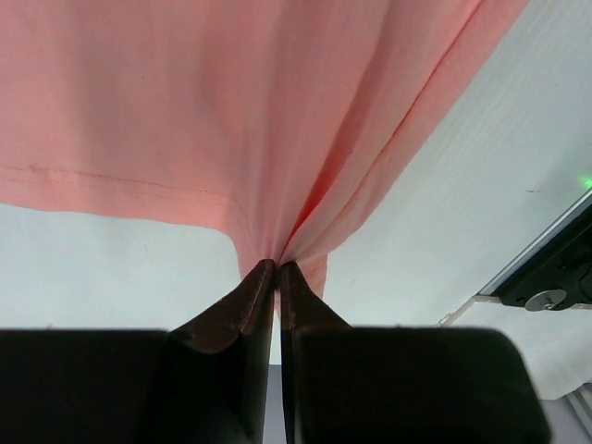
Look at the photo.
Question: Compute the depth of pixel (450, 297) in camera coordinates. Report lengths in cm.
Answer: The range from the camera to pixel (450, 297) is 27.2 centimetres.

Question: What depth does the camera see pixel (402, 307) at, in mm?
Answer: The z-distance from the camera to pixel (402, 307) is 276 millimetres.

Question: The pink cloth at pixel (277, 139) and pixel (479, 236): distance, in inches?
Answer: Measured in 3D, the distance from the pink cloth at pixel (277, 139) to pixel (479, 236) is 5.8 inches.

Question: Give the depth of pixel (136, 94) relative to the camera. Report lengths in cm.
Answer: From the lens, pixel (136, 94) is about 14.5 centimetres away.

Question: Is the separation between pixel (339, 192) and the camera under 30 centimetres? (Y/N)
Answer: Y

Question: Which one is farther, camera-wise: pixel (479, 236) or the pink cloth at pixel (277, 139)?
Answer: Between the pink cloth at pixel (277, 139) and pixel (479, 236), the one that lies farther from the camera is pixel (479, 236).

